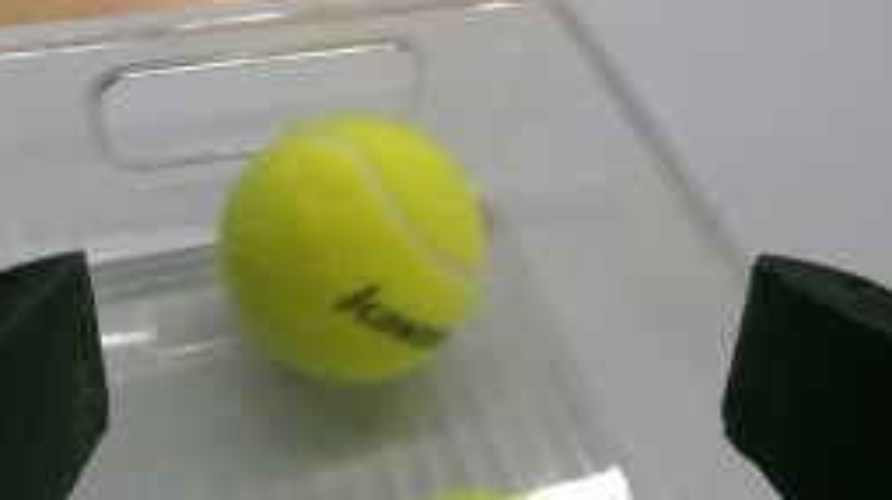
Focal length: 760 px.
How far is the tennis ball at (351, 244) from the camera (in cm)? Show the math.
Real size ≈ 6.2 cm
Opposite edges: (351, 117), (351, 379)
Size in the image = 379 − 117 = 262 px
Depth = focal length × real size / size in the image = 760 × 6.2 / 262 = 18.0 cm
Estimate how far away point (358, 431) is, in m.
0.210
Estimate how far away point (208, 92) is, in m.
0.226
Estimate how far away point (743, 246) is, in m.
0.260
